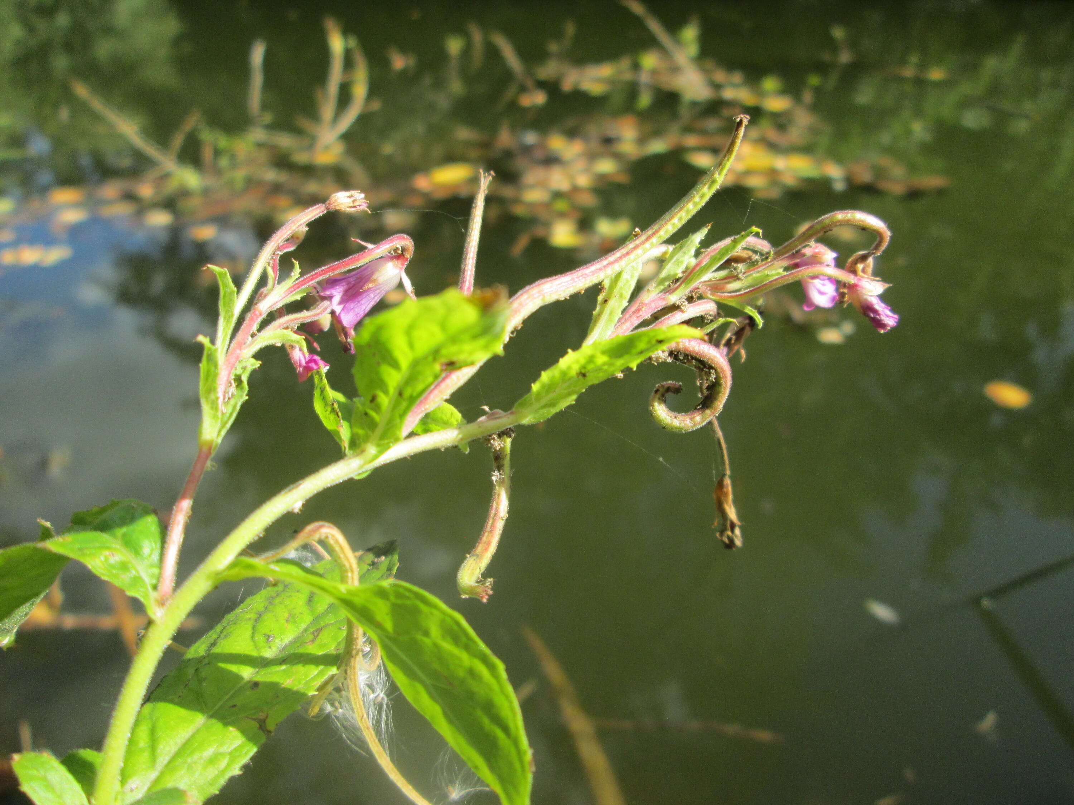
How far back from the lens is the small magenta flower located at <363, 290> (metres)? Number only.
0.164
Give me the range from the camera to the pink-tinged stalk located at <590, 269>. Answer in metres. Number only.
0.146
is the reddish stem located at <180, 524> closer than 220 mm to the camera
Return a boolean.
True
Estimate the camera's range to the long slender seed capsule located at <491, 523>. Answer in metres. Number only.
0.161
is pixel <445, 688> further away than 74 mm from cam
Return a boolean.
True
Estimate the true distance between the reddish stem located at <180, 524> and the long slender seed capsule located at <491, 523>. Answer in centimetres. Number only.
4.5
